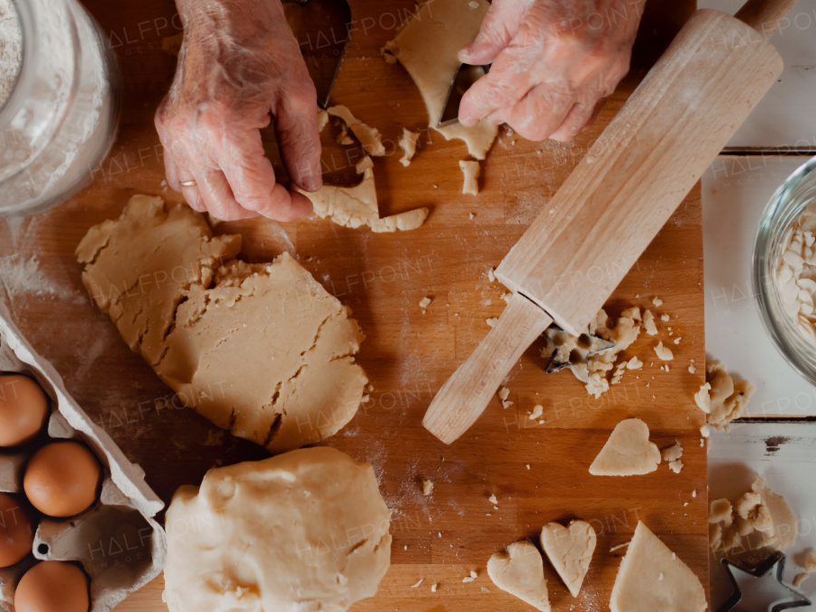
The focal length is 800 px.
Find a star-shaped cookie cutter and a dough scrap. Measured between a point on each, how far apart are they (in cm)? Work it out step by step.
Star-shaped cookie cutter: pixel (758, 574), depth ≈ 57.7 cm
Dough scrap: pixel (227, 326), depth ≈ 52.6 cm
Gap in the image plane ≈ 42.4 cm
Depth gap = 57.7 − 52.6 = 5.1 cm
Distance = √(gap in the image plane² + depth gap²) = √(42.4² + 5.1²) = 42.7 cm
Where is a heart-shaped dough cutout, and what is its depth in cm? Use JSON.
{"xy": [570, 551], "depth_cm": 52.8}
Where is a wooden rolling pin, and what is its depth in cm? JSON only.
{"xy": [639, 171], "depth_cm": 49.8}
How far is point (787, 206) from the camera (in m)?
0.558
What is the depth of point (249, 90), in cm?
47.0
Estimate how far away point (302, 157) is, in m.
0.493
